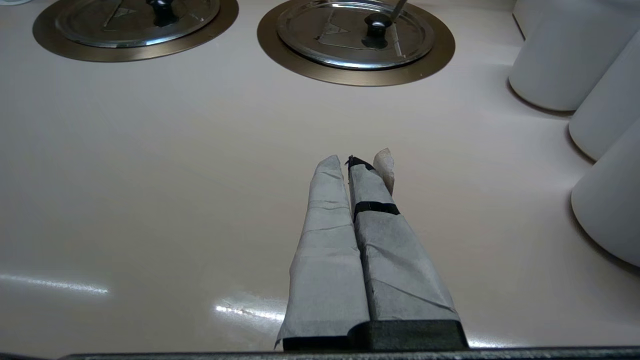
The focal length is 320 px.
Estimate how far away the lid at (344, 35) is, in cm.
48.9
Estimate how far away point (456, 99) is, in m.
0.401
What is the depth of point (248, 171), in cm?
30.4
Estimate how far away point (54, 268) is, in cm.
24.2
